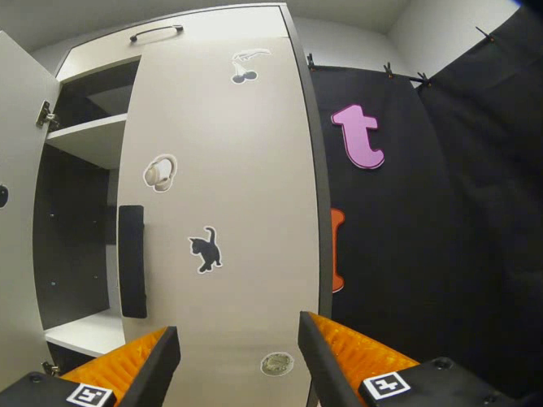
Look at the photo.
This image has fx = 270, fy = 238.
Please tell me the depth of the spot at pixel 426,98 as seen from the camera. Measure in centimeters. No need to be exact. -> approximately 92 cm
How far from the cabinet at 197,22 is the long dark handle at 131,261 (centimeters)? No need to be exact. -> approximately 51 cm
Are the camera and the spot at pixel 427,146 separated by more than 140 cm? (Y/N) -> N
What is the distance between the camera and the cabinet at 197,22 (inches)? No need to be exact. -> approximately 15 in
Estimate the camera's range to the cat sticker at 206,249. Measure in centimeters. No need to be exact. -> approximately 30 cm
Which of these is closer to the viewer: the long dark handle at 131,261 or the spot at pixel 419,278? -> the long dark handle at 131,261
